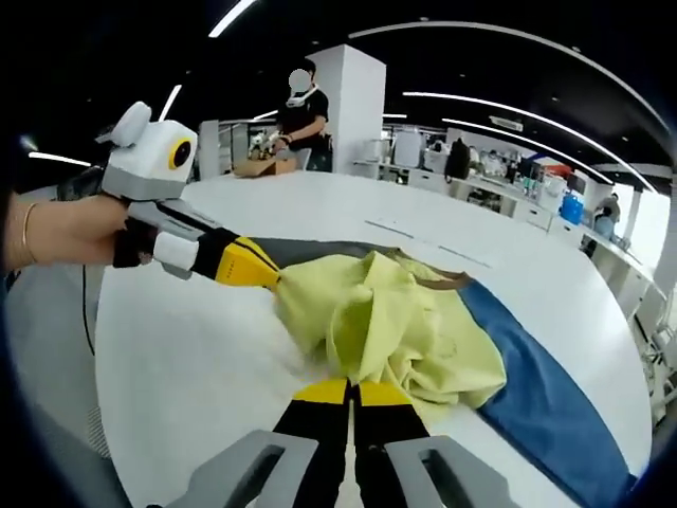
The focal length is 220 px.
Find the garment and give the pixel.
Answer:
(390, 318)

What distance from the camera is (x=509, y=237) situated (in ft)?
1.667

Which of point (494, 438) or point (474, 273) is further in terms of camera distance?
point (474, 273)

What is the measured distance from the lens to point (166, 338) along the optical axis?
0.593 feet

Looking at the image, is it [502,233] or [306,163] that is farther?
[306,163]

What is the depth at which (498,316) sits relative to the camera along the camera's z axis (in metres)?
0.230

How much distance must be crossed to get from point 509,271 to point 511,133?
6.097 meters

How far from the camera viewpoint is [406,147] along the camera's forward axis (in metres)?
2.126

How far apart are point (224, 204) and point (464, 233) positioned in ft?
2.360

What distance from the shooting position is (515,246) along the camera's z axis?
461 mm

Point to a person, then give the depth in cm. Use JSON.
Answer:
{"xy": [307, 111], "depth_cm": 132.4}

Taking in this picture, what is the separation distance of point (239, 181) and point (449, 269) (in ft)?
3.811

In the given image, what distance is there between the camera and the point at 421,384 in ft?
0.502

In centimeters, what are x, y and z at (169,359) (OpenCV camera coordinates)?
(-17.7, 8.5, 16.0)

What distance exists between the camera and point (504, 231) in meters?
0.552

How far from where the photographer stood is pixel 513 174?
12.285 feet

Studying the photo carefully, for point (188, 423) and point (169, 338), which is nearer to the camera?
point (188, 423)

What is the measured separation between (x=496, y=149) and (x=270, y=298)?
5972 mm

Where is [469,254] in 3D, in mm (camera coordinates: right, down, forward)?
(238, -39, 393)
